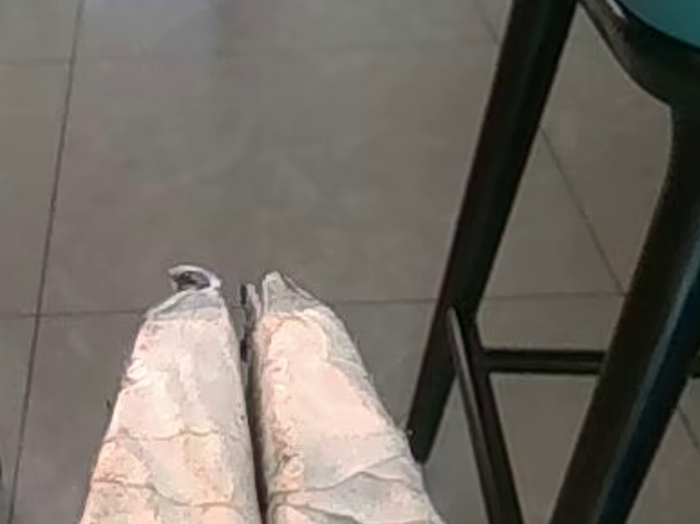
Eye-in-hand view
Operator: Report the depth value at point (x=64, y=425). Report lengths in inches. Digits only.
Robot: 42.0
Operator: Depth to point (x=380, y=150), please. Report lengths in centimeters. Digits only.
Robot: 151.3
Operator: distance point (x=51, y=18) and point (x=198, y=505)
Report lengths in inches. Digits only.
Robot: 72.1
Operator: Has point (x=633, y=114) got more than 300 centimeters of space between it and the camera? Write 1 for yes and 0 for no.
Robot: 0
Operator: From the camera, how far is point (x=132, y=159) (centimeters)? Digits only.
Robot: 147.3
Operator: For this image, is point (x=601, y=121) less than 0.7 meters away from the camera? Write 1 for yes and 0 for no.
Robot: 0
